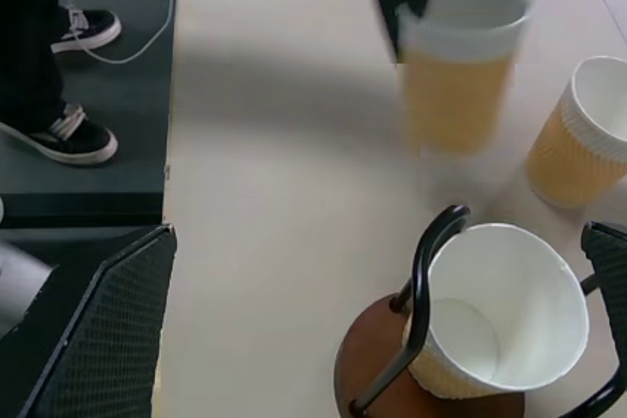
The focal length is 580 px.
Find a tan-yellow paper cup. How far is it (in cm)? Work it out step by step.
Pixel: (615, 114)
Edges: (565, 91), (626, 173)
Span in the image = √((626 − 565)² + (173 − 91)²) = 102 px
Actual span ≈ 6.5 cm
Distance = focal length × actual span / span in the image = 580 × 6.5 / 102 = 37.0 cm
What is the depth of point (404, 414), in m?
0.30
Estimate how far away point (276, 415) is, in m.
0.30
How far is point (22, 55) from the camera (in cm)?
101.1
